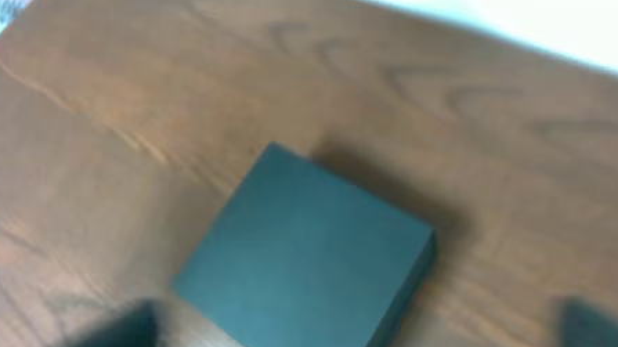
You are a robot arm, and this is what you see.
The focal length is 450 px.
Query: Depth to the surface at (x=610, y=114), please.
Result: 0.477 metres, roughly.
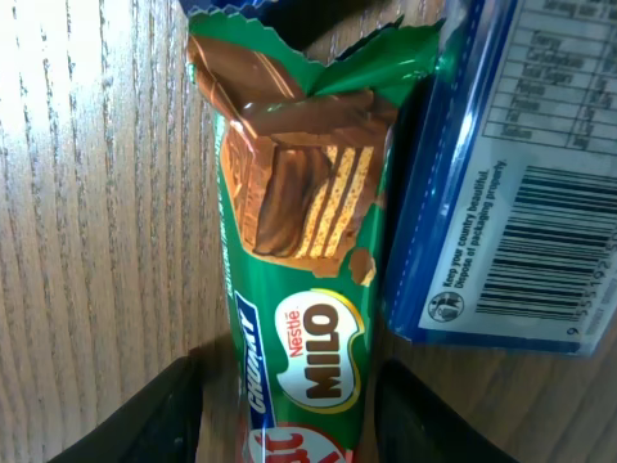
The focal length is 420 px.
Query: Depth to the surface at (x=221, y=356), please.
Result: 0.095 metres, roughly.
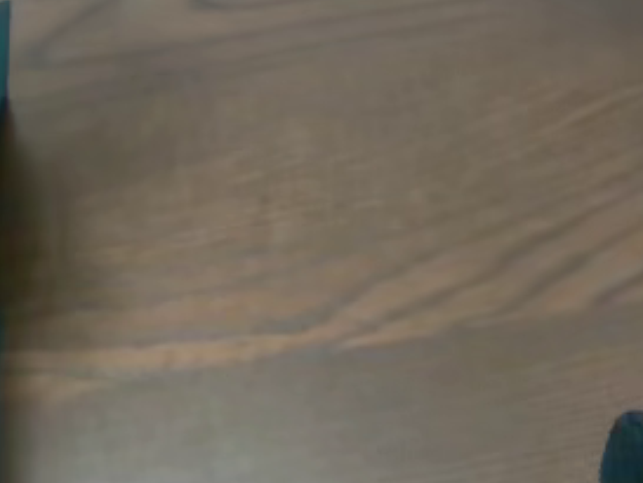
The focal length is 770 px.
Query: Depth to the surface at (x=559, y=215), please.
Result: 0.458 metres, roughly.
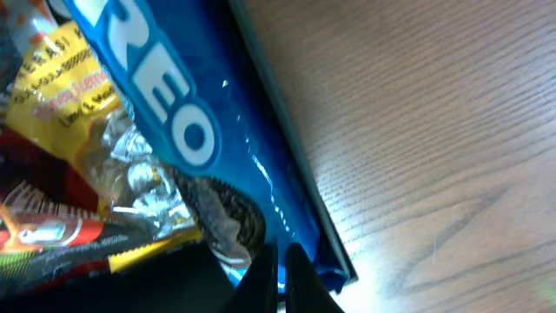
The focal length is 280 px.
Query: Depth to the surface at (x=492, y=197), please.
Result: 0.196 metres, roughly.
